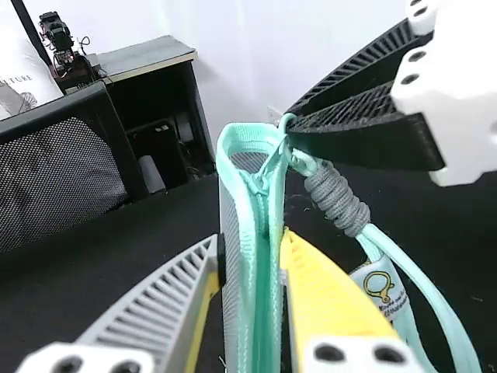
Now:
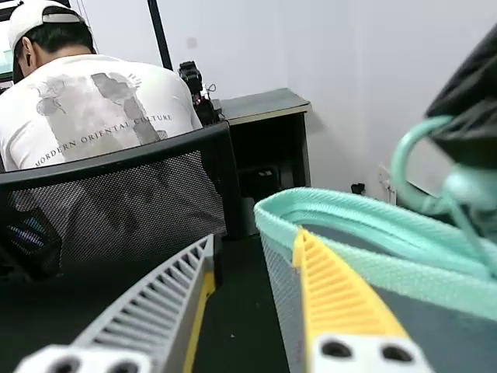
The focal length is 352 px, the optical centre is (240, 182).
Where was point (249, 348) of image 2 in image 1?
hidden
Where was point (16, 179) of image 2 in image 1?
out of view
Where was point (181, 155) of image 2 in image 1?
[61, 121]
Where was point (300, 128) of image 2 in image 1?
[189, 77]
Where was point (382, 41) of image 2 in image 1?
out of view
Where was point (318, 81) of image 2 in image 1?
[200, 27]
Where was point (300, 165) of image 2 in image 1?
[195, 115]
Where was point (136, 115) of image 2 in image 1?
out of view
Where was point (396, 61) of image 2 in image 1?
[270, 2]
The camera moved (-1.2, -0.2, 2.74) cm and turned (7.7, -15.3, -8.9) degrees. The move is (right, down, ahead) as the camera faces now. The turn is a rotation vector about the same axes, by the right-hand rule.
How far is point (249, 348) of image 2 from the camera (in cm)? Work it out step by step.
Match in image 1: hidden, so can't triangulate
Estimated depth ≈ 35.7 cm
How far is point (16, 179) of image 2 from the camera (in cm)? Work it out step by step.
Match in image 1: out of view, so can't triangulate
Estimated depth ≈ 54.3 cm
